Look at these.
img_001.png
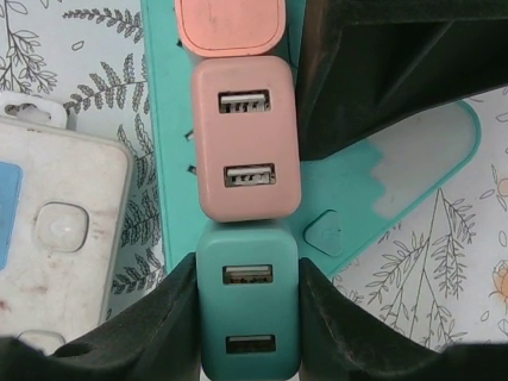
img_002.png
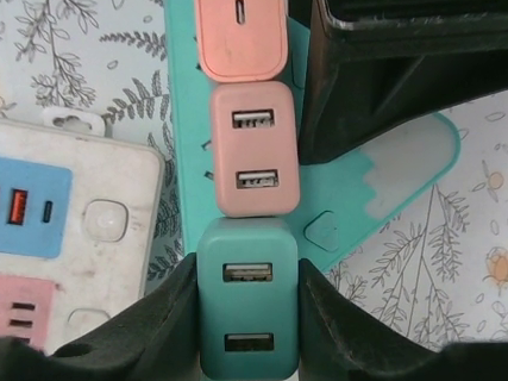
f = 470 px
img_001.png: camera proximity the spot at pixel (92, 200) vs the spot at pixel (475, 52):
The spot at pixel (475, 52).
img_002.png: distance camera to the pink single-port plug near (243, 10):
142 millimeters.
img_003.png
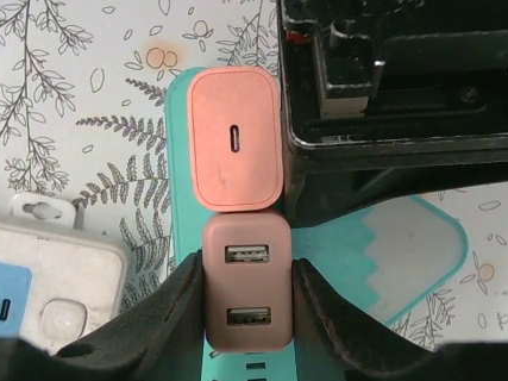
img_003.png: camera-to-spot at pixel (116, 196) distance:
205 millimeters.
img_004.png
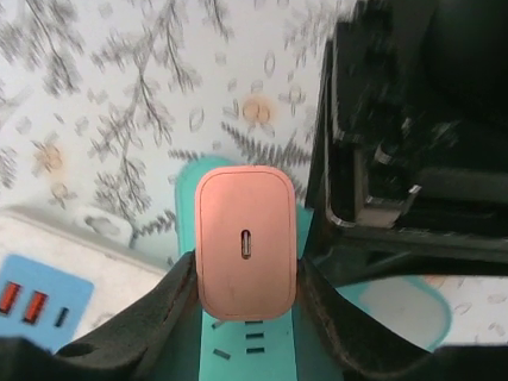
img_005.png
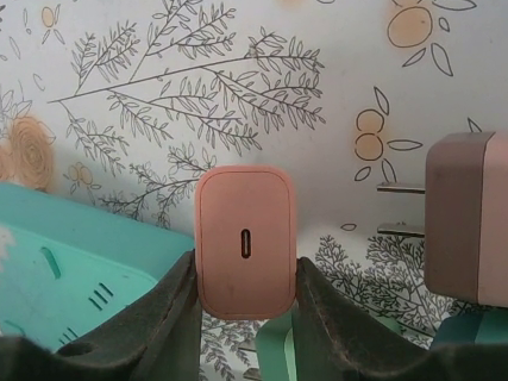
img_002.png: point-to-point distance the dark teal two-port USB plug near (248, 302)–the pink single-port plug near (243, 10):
86 millimeters.
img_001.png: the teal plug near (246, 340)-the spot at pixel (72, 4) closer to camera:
The teal plug near (246, 340).
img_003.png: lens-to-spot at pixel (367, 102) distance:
100 millimeters.
